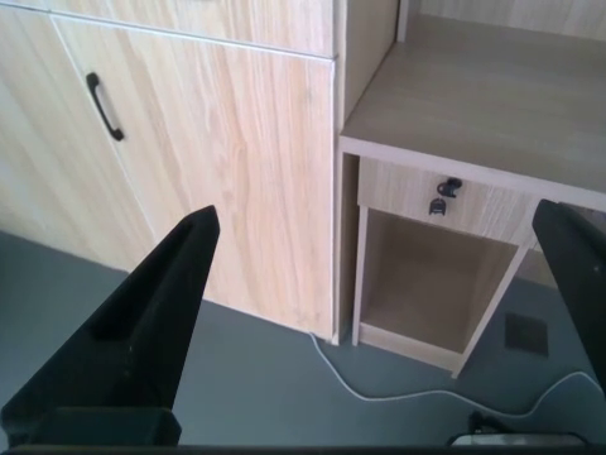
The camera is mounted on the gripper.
* **depth of the keyed drawer at (442, 201) (centimetres):** 58.0
* **depth of the grey floor at (248, 378) (centimetres):** 101.7
* **depth of the cabinet door at (211, 151) (centimetres):** 67.6
* **depth of the surface at (226, 358) (centimetres):** 105.3
* **depth of the surface at (328, 248) (centimetres):** 74.8
* **depth of the surface at (519, 22) (centimetres):** 74.5
